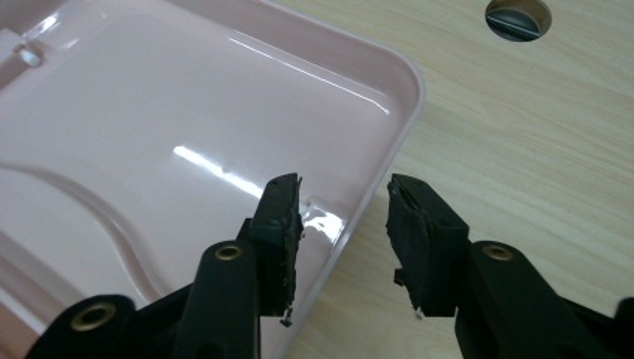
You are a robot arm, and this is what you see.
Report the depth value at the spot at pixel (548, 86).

~23.9 cm

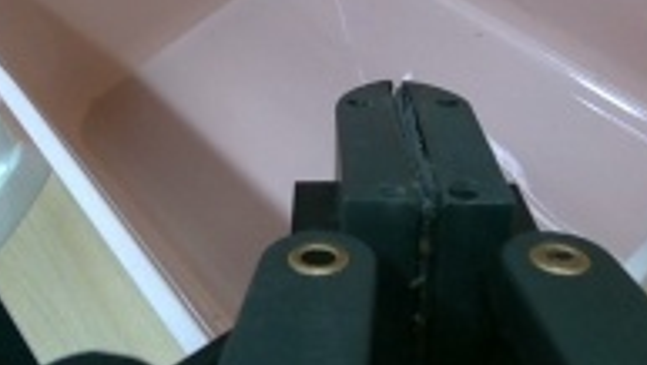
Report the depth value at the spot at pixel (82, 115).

~28.0 cm

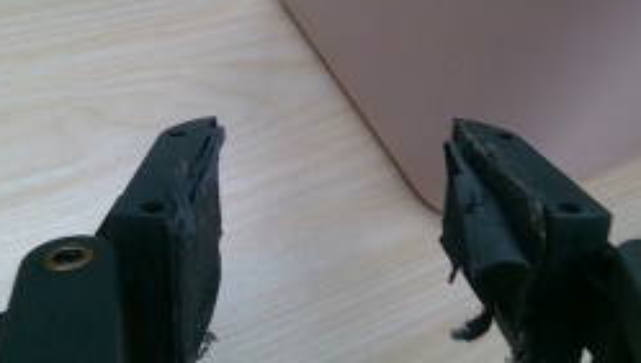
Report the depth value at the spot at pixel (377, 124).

~20.4 cm

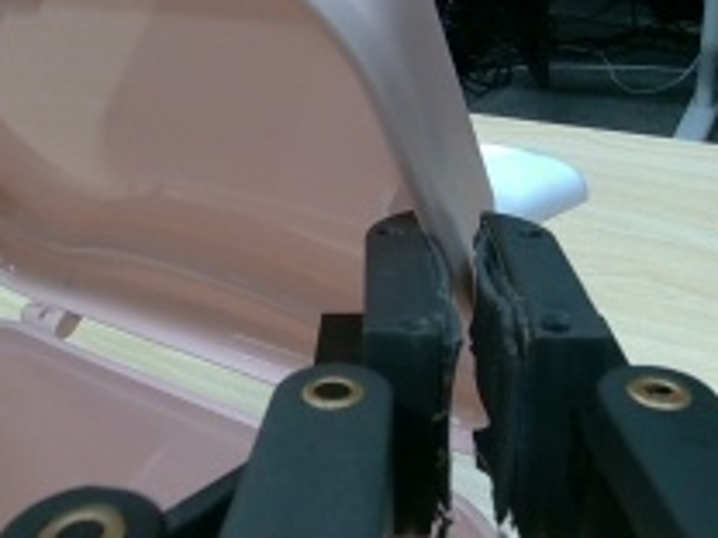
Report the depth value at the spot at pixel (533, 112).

~182.4 cm

